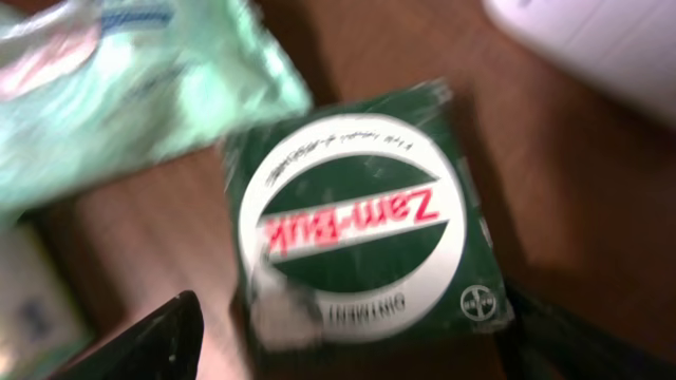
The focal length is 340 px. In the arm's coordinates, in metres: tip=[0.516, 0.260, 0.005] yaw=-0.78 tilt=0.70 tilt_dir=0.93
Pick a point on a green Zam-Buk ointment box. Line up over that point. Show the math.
Green Zam-Buk ointment box: at (363, 211)
Where the gripper would land: (334, 314)
Error right in the picture ≈ 0.009 m
Error up in the picture ≈ 0.026 m
Picture right, in the arm's axes = (cos(yaw), sin(yaw)) = (cos(-0.78), sin(-0.78)) = (0.711, -0.703)
Picture up, in the arm's axes = (-sin(yaw), cos(yaw)) = (0.703, 0.711)
Move = error right × picture right + error up × picture up = 0.009 × (0.711, -0.703) + 0.026 × (0.703, 0.711) = (0.025, 0.012) m
Target = tip + move = (0.516, 0.260) + (0.025, 0.012) = (0.541, 0.272) m
Length of the move = √(0.025² + 0.012²) = 0.028 m
Lined up already (within 0.02 m)? 0.028 ≥ 0.02, so no
